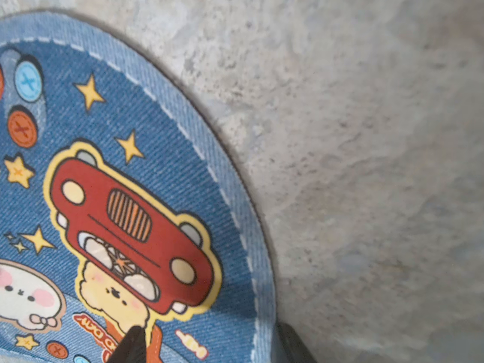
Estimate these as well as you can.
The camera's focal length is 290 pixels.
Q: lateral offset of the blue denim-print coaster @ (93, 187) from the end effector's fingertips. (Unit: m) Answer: left: 0.041m
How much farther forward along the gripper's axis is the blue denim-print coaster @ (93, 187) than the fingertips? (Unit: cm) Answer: around 2.2cm
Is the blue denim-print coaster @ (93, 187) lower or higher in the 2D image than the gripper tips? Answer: higher
